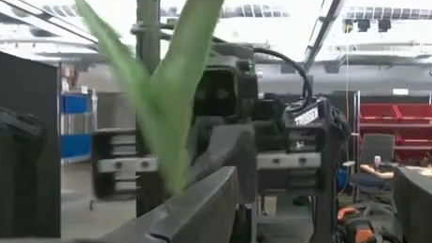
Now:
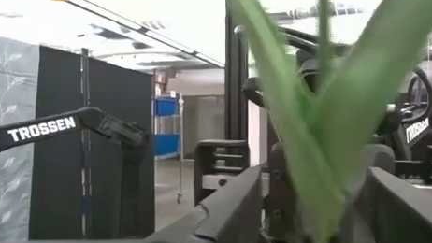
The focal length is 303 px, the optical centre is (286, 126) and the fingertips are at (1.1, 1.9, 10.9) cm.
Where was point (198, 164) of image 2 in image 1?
[95, 151]
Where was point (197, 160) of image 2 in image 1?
[94, 148]
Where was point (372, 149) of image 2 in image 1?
[238, 126]
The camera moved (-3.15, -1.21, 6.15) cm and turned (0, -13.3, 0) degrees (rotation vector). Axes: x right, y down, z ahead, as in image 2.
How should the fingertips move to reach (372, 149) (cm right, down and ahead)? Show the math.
Same point in image 1: (238, 126)
Lens distortion: small
Corrected for the turn = (238, 126) rotated by (0, 13.3, 0) degrees = (309, 126)
Shift in x = 309 - 372 = -63 px
Pixels from centre = 309 - 286 = 23 px
Depth = (focal length · move right - pixels from centre · move ahead) / shift = (303 · (-3.15) - 23 · 6.15) / (-63) = (-954.45 - 141.45) / (-63) = -1095.9 / (-63) = 17.4 cm
Right of the camera = (x - centre x) · depth / focal length = (372 - 286) · 17.4 / 303 = 4.9 cm
Down from the camera = (y - centre y) · depth / focal length = (149 - 126) · 17.4 / 303 = 1.3 cm
Offset = (right, down, depth) - fingertips = (4.9, 1.3, 17.4) - (1.1, 1.9, 10.9) = (3.8, -0.6, 6.5) cm
Between the fingers? no
